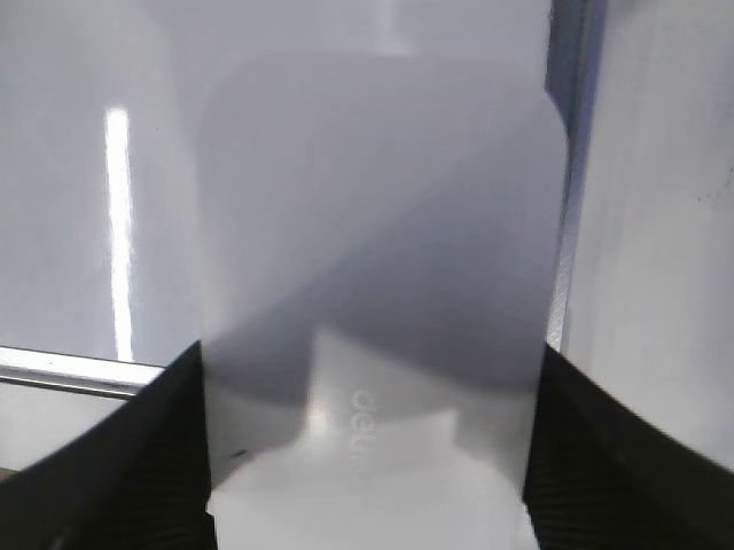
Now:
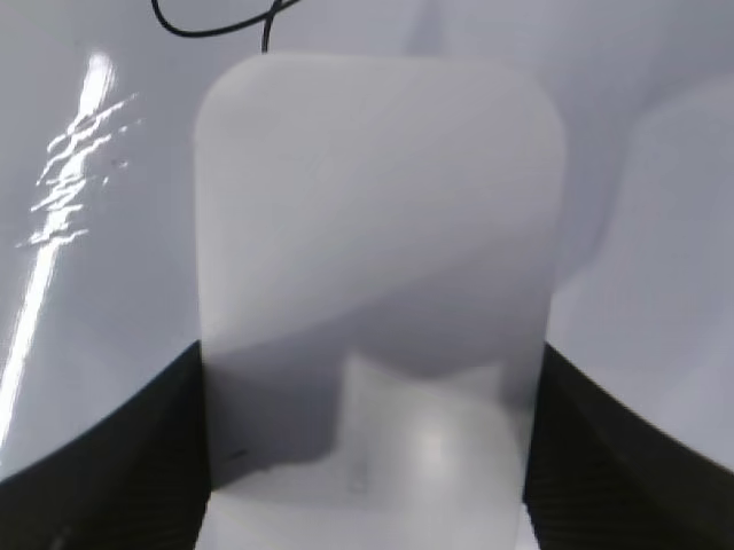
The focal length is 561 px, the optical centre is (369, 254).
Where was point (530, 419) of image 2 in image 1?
on the gripper
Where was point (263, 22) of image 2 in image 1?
out of view
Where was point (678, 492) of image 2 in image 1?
on the gripper
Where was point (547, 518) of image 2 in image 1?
on the gripper
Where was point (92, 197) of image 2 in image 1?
out of view
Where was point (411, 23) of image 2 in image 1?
out of view
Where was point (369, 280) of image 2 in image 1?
out of view
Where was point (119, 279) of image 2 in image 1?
out of view
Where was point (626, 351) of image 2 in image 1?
out of view
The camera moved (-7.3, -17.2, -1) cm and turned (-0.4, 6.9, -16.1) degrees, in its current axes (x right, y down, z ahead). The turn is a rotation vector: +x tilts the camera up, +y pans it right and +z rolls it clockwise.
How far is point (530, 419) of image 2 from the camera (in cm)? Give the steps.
Match in image 1: it moves with the camera, so can't triangulate
Estimated depth ≈ 10.3 cm
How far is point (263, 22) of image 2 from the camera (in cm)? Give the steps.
Match in image 1: out of view, so can't triangulate
Estimated depth ≈ 20.7 cm
